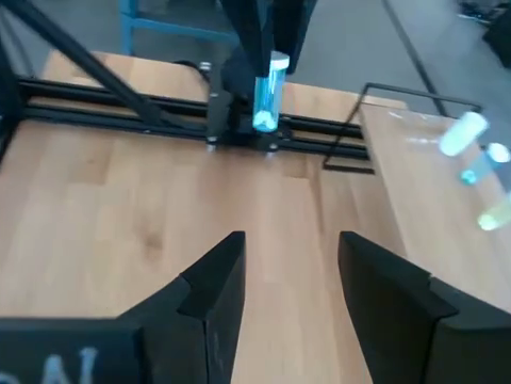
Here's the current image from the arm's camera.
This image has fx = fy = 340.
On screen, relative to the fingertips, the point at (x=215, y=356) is lower.
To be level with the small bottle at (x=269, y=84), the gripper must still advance 188 millimetres.
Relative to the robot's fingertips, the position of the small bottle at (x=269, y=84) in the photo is higher.
